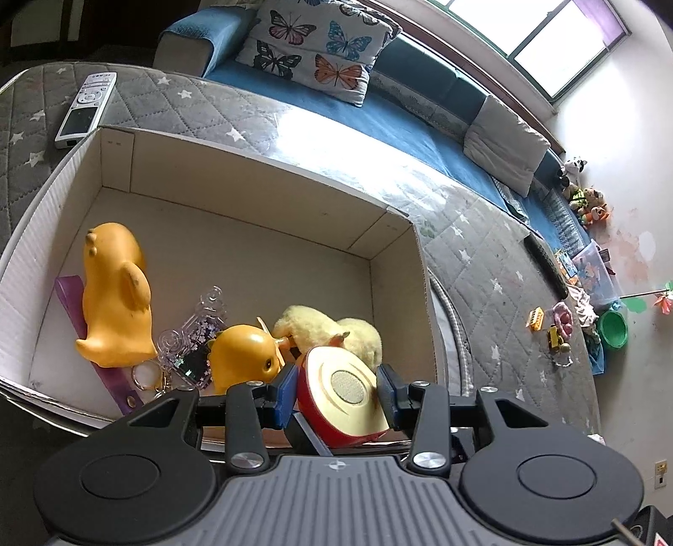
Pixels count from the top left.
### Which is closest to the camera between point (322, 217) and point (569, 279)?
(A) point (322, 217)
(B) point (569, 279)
A

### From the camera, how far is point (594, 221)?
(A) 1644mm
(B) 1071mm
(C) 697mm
A

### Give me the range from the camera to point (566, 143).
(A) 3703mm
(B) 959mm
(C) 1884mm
C

